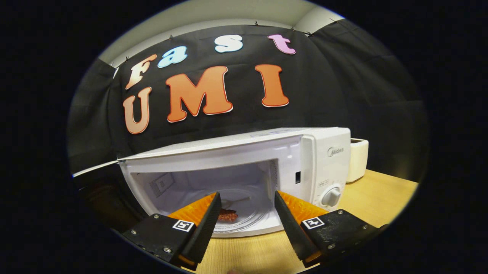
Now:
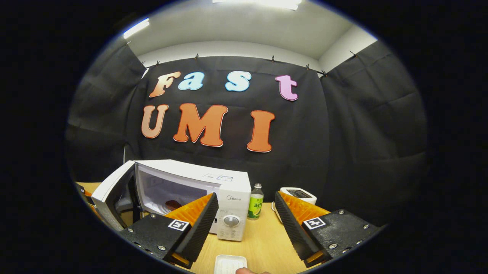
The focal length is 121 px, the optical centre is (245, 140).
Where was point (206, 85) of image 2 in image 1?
[192, 54]
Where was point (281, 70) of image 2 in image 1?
[270, 32]
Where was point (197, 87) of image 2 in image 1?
[181, 58]
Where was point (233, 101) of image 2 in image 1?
[230, 60]
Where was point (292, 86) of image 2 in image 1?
[286, 42]
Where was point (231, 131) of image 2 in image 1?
[239, 91]
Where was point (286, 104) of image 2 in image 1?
[287, 58]
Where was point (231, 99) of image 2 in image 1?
[227, 59]
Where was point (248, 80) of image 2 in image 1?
[240, 41]
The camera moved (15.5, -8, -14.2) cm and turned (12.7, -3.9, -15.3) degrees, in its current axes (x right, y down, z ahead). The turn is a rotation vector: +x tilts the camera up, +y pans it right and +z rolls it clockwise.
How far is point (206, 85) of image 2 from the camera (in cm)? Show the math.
Match in image 1: (192, 54)
Lens distortion: too large to triangulate
Depth ≈ 79.6 cm
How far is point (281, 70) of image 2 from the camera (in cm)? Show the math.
Match in image 1: (270, 32)
Lens distortion: too large to triangulate
Depth ≈ 86.8 cm
